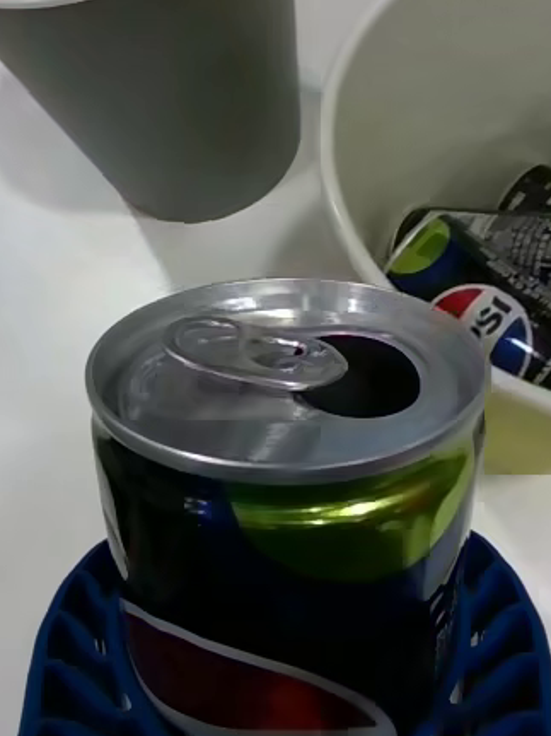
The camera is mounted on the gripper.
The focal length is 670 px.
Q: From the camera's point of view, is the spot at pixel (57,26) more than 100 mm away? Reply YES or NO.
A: YES
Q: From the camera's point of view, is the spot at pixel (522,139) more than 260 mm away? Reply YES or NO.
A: YES
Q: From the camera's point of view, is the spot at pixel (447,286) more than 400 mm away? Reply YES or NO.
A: NO
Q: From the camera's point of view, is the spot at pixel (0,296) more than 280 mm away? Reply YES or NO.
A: YES
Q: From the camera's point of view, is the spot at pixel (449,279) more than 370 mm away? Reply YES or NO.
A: NO
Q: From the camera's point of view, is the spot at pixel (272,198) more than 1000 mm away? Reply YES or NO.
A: NO
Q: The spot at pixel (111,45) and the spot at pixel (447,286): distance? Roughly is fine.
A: It comes to 189 mm.
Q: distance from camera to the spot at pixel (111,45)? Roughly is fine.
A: Estimated at 300 mm.
